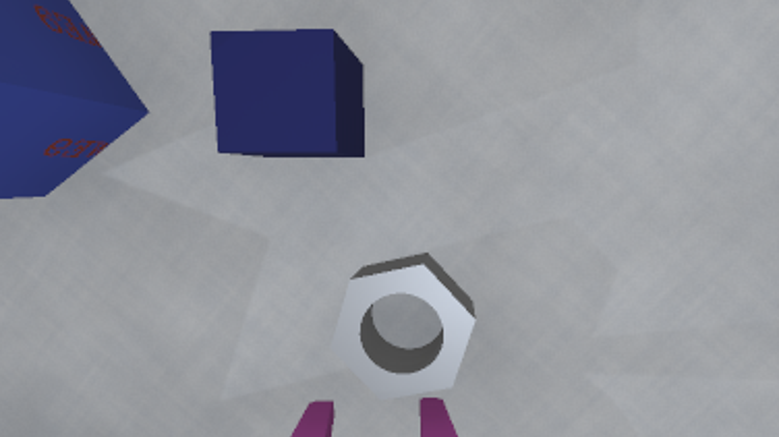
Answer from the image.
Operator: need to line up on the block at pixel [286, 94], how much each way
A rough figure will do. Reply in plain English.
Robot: In its own frame, the gripper should go toward the block at pixel [286, 94] by 19 mm left and 90 mm up.
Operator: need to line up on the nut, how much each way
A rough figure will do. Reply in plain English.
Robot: In its own frame, the gripper should go toward the nut by 4 mm right and 9 mm up.
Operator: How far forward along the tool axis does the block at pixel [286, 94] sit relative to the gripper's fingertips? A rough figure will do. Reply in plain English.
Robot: The approach-axis offset between the TCP and the block at pixel [286, 94] is 11 mm.
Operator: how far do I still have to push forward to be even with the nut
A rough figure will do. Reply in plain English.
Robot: Depth-wise, along the approach, the nut lies in front of the fingers by 10 mm.
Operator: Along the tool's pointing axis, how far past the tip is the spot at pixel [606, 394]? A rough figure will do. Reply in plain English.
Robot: The approach depth from the fingertips to the spot at pixel [606, 394] is about 10 mm.
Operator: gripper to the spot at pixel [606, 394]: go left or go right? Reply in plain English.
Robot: Compared with the jaws, the spot at pixel [606, 394] is off to the right.
